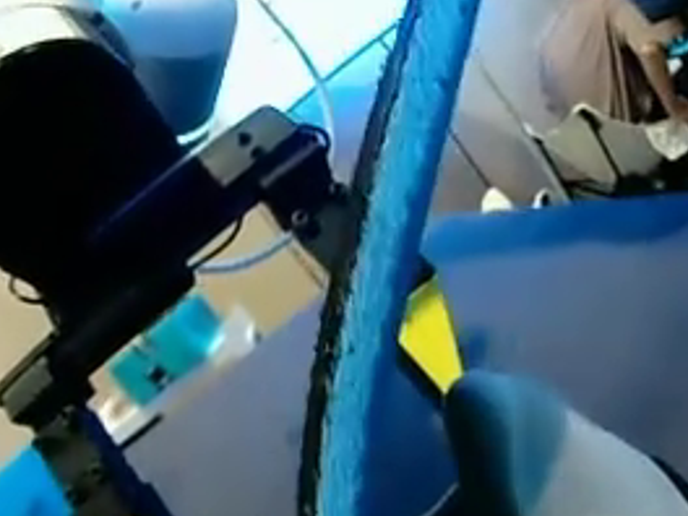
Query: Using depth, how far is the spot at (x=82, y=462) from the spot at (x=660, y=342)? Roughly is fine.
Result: 270 mm
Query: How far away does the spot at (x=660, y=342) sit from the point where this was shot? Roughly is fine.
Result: 254 mm
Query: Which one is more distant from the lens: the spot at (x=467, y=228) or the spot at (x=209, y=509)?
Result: The spot at (x=467, y=228)
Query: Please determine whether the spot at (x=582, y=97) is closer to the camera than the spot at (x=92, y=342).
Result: No
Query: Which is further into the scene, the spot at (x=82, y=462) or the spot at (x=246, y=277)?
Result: The spot at (x=246, y=277)
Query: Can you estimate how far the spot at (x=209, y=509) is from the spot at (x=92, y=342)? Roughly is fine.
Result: 342 mm
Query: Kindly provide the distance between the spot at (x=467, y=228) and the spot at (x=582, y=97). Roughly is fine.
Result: 1261 mm
